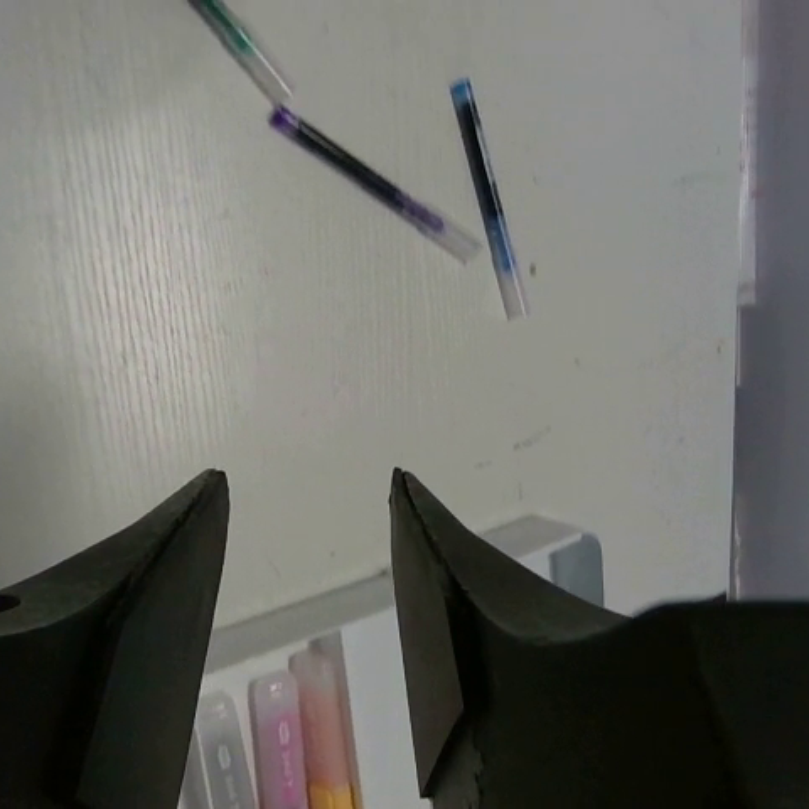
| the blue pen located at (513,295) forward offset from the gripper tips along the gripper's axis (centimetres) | 23.8 |
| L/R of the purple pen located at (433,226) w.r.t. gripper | right |
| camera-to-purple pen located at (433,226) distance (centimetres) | 37.7 |
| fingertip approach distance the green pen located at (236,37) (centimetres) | 25.6 |
